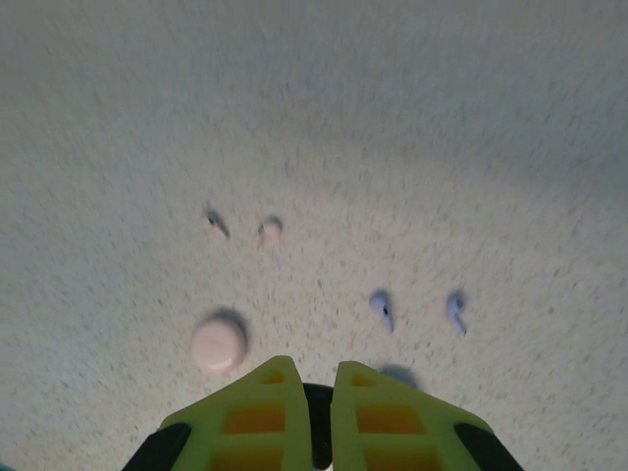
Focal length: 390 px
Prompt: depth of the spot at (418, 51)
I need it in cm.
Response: About 36.9 centimetres.

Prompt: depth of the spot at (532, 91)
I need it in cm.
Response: About 34.2 centimetres.

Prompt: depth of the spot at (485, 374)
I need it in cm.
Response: About 30.5 centimetres.

